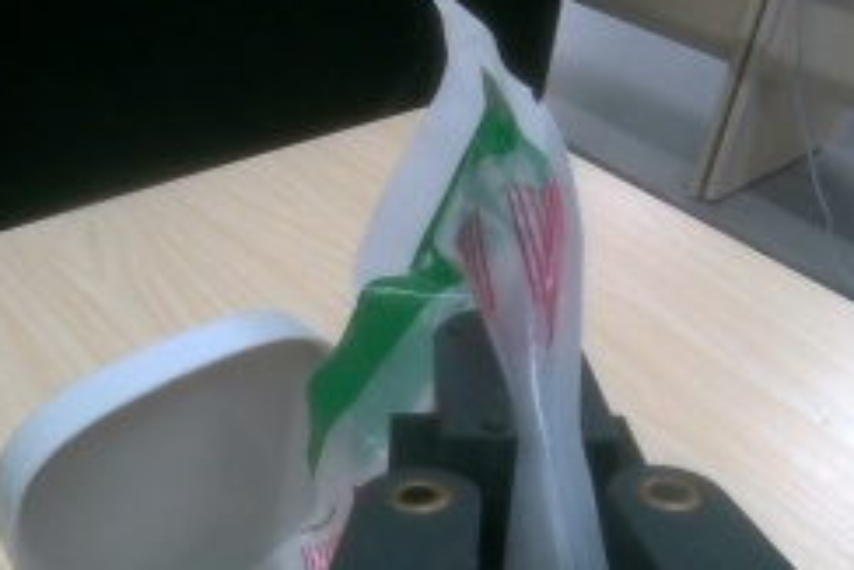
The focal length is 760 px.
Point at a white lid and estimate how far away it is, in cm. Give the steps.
Pixel: (152, 473)
Edges: (10, 552), (304, 405)
Apparent span = √((304 - 10)² + (552 - 405)²) = 329 px
True span ≈ 6.2 cm
Distance = focal length × true span / apparent span = 760 × 6.2 / 329 = 14.3 cm
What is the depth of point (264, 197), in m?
0.519
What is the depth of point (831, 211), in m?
1.889
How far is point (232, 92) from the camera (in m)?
0.757
